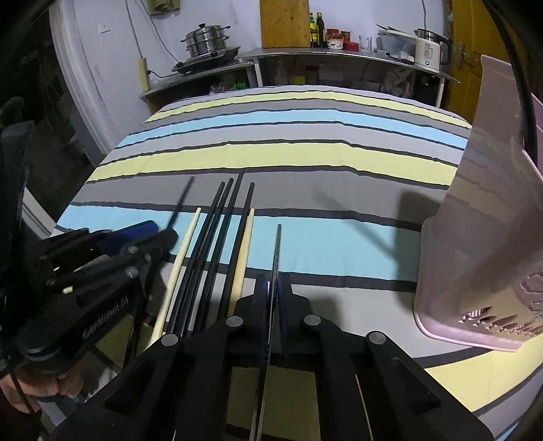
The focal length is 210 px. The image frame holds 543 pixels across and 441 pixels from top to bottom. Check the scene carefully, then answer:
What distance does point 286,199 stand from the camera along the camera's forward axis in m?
0.17

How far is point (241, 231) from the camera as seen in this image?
6.11 inches

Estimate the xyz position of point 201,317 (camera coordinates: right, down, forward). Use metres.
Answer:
(-0.044, 0.057, 0.120)

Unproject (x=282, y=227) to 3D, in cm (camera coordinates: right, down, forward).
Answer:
(1.0, 0.0, 15.2)

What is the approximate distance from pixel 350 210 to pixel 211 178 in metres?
0.13

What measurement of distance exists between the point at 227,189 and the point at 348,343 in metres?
0.16

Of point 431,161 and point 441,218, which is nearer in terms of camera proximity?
point 441,218

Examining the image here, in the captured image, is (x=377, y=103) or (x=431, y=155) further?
(x=377, y=103)

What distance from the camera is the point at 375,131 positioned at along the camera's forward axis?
0.22 m

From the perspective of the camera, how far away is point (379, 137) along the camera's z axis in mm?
211

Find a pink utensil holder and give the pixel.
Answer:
[485, 244]

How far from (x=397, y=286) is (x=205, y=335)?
114mm

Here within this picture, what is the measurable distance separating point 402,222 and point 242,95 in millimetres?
387

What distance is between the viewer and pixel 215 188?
0.19 metres

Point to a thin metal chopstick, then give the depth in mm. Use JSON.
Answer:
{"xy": [277, 247], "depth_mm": 142}

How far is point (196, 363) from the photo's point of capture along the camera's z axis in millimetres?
56

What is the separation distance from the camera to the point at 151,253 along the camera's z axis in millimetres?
130

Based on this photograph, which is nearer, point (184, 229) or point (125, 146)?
point (184, 229)

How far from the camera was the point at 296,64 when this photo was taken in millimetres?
997
